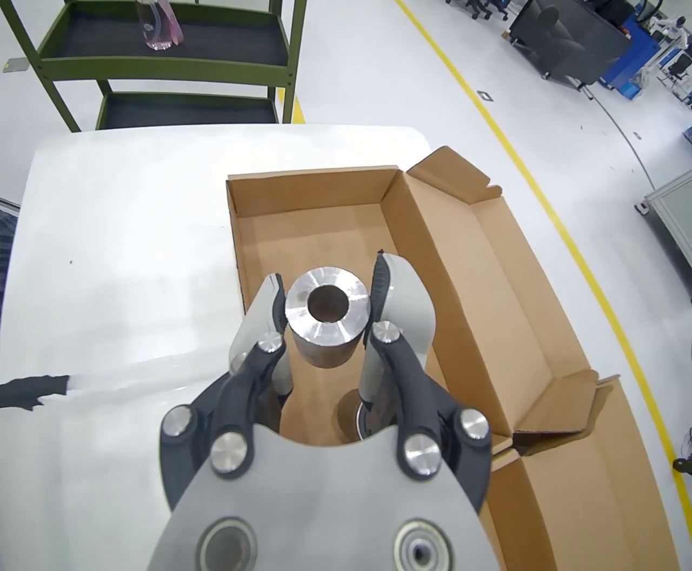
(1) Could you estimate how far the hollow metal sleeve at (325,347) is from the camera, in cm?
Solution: 10.5
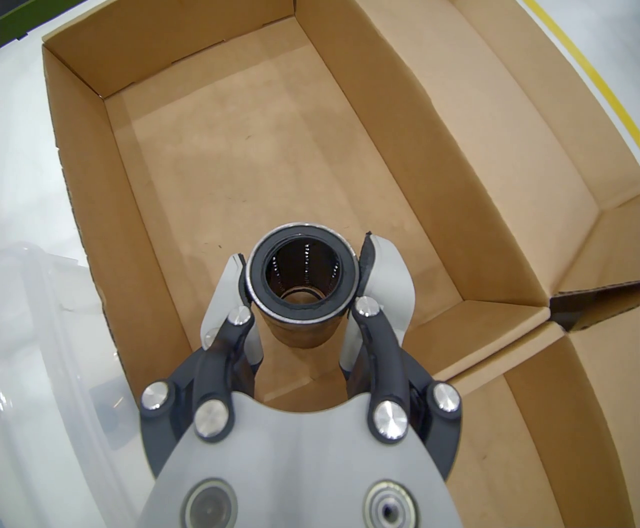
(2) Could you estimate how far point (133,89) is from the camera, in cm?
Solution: 21.1
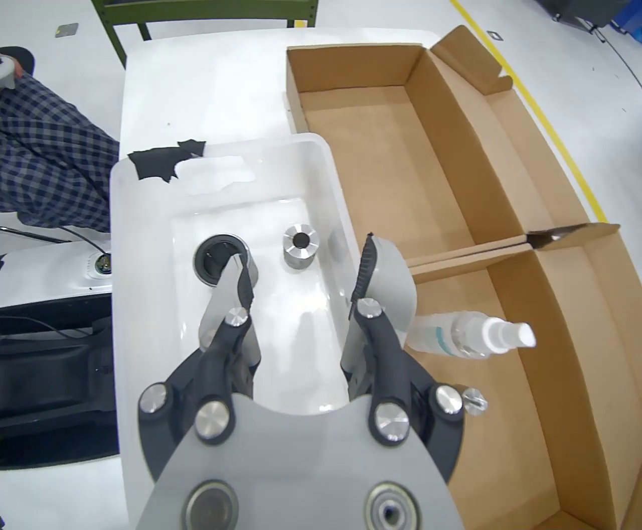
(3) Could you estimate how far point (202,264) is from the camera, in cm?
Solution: 21.6
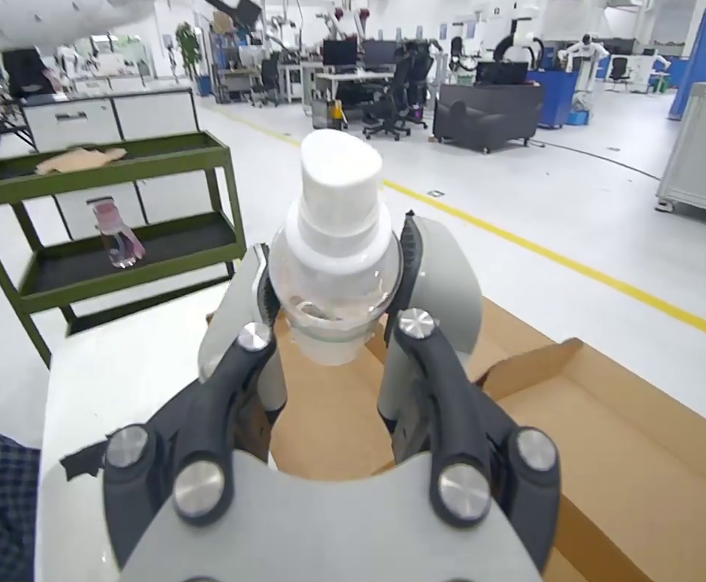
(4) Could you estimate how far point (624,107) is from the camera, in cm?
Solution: 488.1
